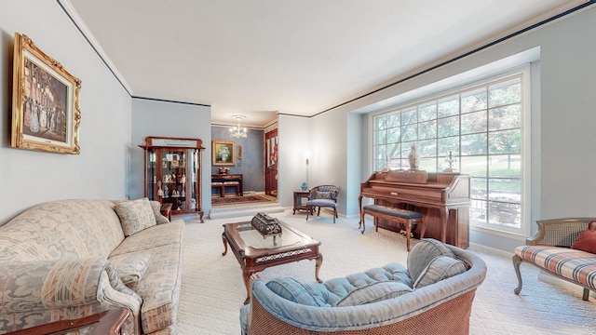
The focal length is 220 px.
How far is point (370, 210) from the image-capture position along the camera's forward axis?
375cm

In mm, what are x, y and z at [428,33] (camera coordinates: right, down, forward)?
(1469, -1511, 2488)

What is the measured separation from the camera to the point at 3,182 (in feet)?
4.44

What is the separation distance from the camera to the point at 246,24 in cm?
231

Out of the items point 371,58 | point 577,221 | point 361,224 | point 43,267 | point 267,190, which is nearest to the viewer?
point 43,267

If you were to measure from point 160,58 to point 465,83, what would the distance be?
14.3 feet

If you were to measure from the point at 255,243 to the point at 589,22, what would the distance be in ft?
12.2

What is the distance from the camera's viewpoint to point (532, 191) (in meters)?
2.69

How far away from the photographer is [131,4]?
2.01 m

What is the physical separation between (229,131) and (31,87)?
656cm

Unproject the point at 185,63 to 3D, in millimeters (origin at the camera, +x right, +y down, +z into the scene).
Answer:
(-1611, -1491, 3182)

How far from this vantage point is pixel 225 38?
2.55m

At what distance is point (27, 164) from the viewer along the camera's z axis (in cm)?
155

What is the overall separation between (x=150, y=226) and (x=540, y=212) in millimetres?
4349

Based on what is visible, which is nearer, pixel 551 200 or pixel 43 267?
pixel 43 267

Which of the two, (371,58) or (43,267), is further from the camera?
(371,58)

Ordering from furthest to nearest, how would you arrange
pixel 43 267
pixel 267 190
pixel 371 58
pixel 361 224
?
pixel 267 190
pixel 361 224
pixel 371 58
pixel 43 267

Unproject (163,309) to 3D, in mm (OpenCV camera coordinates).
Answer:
(-783, 826, 1289)

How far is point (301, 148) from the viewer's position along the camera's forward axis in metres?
6.13

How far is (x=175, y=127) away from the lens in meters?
4.88

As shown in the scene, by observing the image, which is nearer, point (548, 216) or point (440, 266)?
point (440, 266)

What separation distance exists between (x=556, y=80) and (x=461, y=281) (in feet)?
8.78

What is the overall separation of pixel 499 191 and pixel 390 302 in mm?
3367
